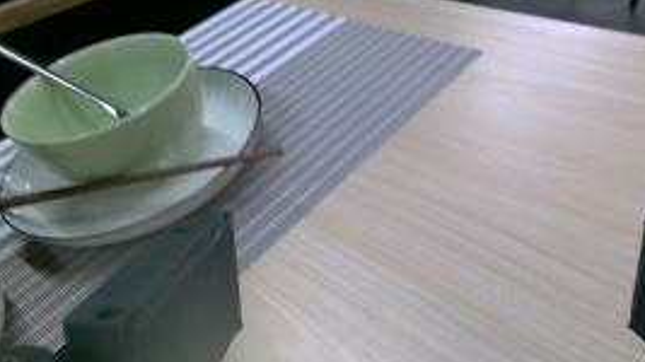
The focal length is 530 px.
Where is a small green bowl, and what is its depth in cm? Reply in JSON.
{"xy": [136, 68], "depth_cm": 37.6}
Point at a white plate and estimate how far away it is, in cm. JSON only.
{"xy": [136, 201], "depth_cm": 33.6}
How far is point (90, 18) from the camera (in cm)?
125.0
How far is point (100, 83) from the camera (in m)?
0.375
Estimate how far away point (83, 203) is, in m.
0.343
